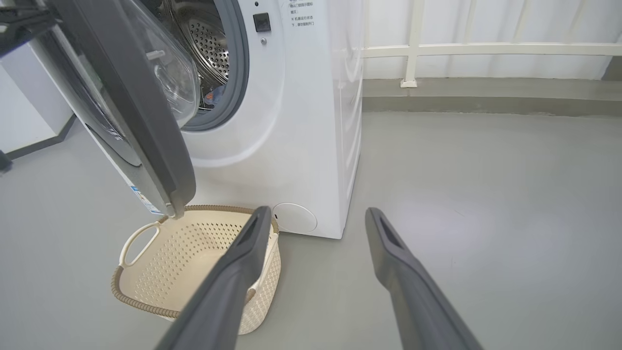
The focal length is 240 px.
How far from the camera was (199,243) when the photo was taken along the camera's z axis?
0.55m

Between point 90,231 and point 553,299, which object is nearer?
point 553,299

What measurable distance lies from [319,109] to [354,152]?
0.964 feet

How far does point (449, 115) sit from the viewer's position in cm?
95.3

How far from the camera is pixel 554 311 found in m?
0.36

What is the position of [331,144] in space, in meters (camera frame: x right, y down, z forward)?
(0.032, -0.047, 0.369)

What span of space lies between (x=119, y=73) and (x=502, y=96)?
113.5cm

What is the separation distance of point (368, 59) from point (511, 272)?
35.14 inches

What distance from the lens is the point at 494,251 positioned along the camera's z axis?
46.6 cm

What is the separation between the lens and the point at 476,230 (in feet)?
1.68

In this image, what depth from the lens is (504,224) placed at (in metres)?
0.51

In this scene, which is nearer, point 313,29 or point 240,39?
point 313,29

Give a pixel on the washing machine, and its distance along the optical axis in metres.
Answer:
(311, 122), 0.356 metres

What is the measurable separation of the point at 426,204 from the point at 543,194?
0.28m

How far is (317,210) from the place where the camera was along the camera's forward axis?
473 millimetres

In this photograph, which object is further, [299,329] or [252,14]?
[299,329]

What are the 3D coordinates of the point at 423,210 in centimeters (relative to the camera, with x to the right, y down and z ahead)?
(27.8, 8.9, 58.1)

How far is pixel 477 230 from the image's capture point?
0.51 metres
